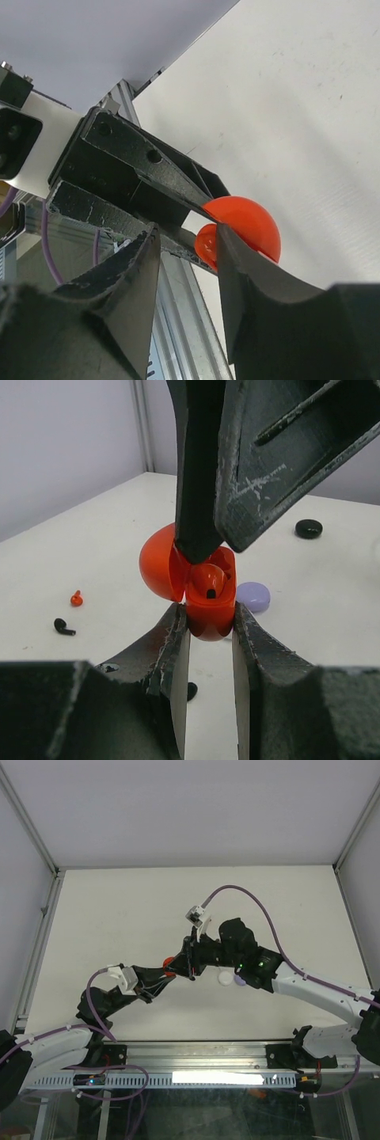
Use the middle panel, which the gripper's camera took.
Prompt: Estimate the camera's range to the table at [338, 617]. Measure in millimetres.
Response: 385 mm

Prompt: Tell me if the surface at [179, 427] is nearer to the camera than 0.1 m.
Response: no

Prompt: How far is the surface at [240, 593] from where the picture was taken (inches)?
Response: 16.2 in

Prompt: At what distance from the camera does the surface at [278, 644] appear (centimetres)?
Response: 9.2 cm

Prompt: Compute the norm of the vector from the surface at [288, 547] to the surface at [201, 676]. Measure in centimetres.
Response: 30.0 cm

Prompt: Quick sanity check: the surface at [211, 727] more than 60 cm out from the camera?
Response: no

